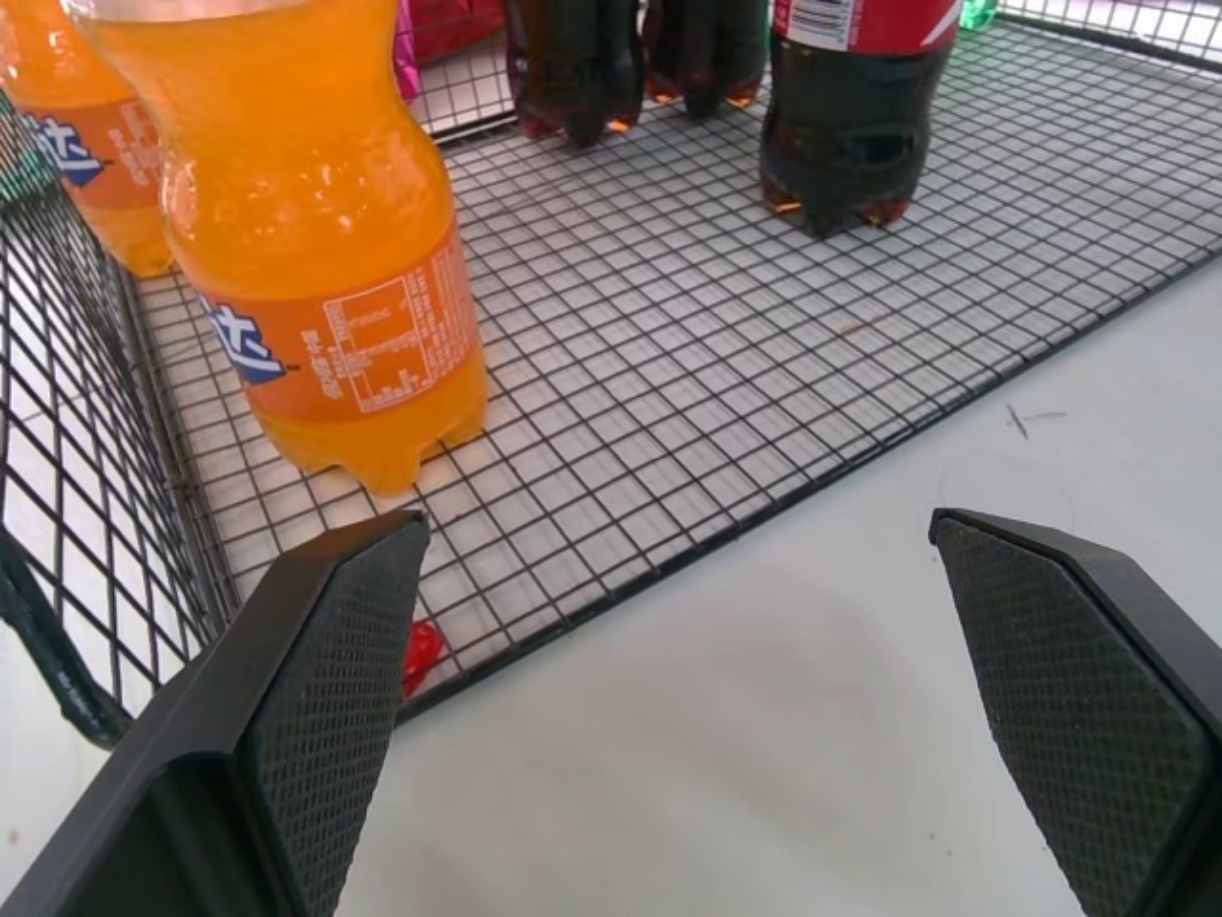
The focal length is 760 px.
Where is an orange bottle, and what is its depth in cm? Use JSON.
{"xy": [314, 247], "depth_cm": 15.3}
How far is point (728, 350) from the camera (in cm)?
24.0
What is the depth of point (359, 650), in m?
0.08
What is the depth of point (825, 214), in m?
0.27
